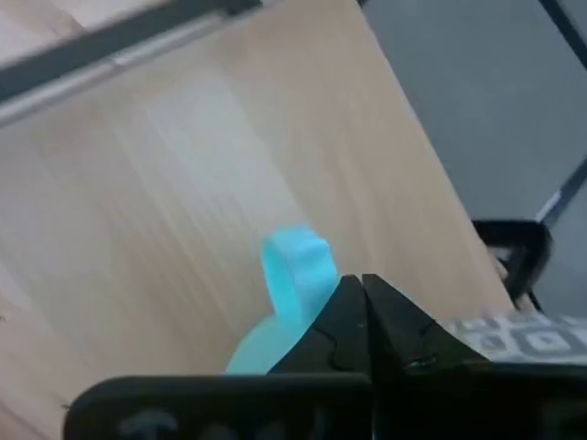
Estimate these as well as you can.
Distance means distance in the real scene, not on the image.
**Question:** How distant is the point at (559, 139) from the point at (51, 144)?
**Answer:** 1.75 m

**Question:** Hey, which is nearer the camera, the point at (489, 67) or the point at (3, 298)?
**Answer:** the point at (3, 298)

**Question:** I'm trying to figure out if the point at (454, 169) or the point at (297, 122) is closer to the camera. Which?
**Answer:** the point at (297, 122)

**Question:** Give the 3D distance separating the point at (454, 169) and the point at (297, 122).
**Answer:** 1.30 m

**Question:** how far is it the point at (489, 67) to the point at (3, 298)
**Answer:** 1.57 m

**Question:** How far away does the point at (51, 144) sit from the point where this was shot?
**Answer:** 0.17 m

